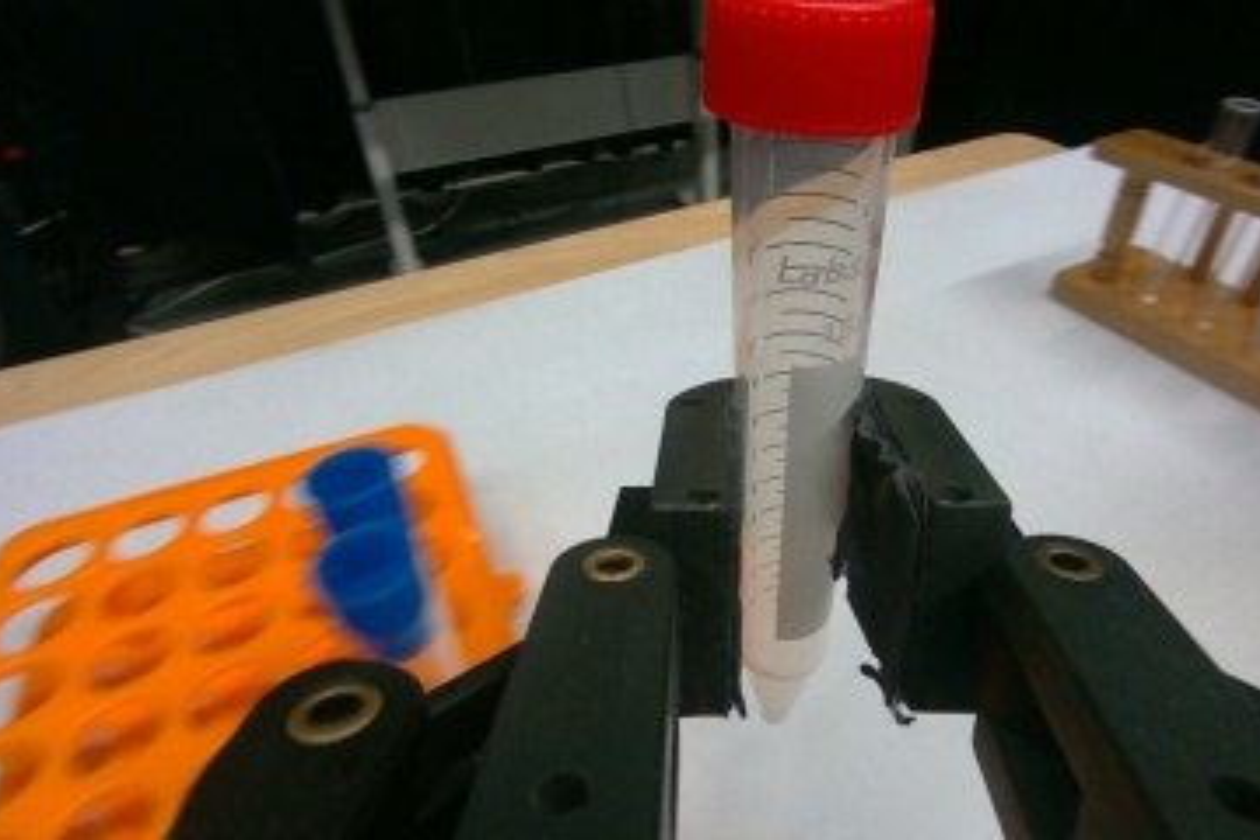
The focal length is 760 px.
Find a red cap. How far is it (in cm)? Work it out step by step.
Pixel: (813, 61)
Opposite edges: (705, 68), (925, 68)
Apparent span = 925 − 705 = 220 px
Real span ≈ 1.8 cm
Distance = focal length × real span / apparent span = 760 × 1.8 / 220 = 6.2 cm
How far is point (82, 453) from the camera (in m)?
0.32
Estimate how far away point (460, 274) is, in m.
0.48
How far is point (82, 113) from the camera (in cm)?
146.6
